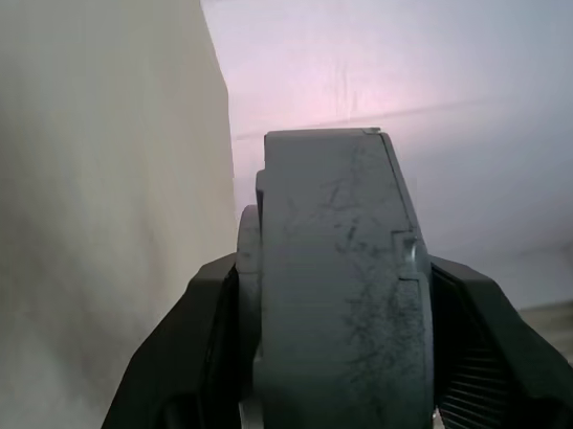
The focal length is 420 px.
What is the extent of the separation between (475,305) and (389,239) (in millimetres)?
18

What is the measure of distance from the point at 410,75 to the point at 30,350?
2.860 feet

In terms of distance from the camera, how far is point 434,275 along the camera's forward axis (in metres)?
0.079

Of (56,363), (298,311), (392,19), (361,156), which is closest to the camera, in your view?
(298,311)

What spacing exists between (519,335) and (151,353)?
57 mm

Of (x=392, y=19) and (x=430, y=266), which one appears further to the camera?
(x=392, y=19)

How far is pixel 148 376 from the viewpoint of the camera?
59 mm

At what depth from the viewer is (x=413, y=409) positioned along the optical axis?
62mm

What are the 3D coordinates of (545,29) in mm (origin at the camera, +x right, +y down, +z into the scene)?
(515, -369, 822)

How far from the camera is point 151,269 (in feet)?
0.957

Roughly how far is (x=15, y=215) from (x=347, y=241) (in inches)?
5.51

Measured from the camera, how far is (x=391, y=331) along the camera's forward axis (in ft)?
0.214

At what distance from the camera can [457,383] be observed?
0.070 meters

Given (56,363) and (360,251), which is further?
(56,363)

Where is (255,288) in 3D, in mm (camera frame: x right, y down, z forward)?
(-6, 14, 75)

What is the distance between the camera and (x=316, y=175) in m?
0.085

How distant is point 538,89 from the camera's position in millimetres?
906

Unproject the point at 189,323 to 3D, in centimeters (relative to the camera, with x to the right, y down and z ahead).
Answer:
(-1.6, 1.8, 6.6)

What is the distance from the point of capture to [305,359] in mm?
63

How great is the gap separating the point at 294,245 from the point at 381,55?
84.9 centimetres

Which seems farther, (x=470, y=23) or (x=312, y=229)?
(x=470, y=23)

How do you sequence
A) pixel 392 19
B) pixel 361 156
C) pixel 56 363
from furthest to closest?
pixel 392 19
pixel 56 363
pixel 361 156
